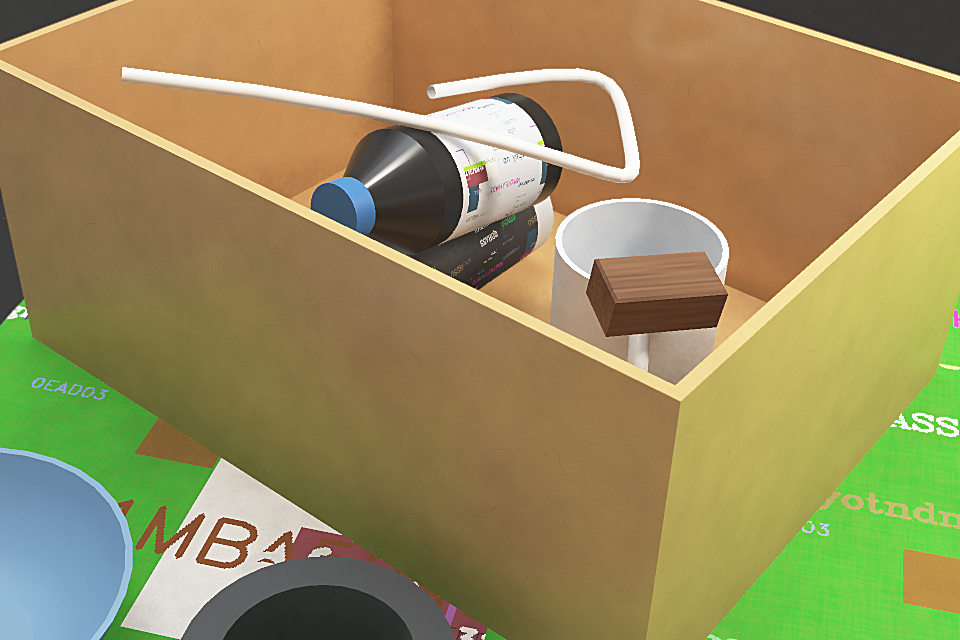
Q: How far is the bottle at pixel 442,176 from where the picture was taken? Tell me briefly.
A: Estimated at 65.2 cm.
Q: What's the range from the camera to the block at pixel 655,293? Answer in a sentence.
A: I'd estimate 61.4 cm.
Q: Which one is more in the foreground, pixel 257,479 or pixel 459,76? Answer in a sentence.
A: The nearer one is pixel 257,479.
Q: I want to know how far pixel 655,190 is from the camera. Tell me briefly.
A: About 80.6 cm.
